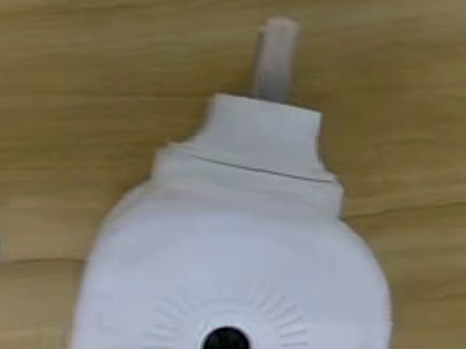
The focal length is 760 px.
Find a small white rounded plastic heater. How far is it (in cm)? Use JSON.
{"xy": [232, 336], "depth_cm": 12.5}
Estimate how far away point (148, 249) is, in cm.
12.1
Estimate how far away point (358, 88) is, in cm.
16.3
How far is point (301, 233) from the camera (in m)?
0.123
